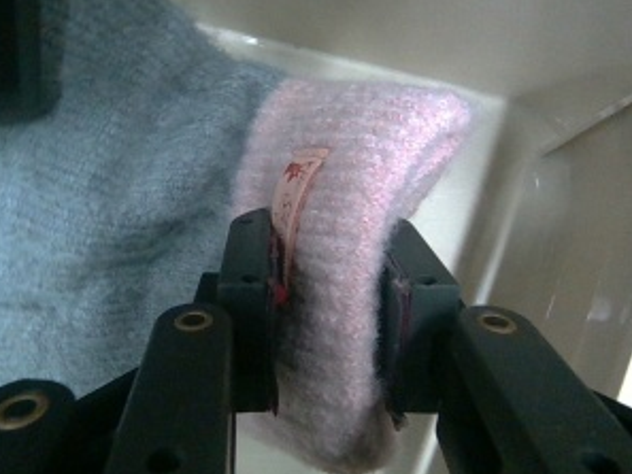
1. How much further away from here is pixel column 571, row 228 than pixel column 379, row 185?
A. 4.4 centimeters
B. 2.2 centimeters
A
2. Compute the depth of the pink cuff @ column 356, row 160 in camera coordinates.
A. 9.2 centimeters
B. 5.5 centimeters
A
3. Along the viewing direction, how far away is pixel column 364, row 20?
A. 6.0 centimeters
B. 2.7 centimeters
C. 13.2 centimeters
C
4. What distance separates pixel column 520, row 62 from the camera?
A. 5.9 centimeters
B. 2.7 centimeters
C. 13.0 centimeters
C
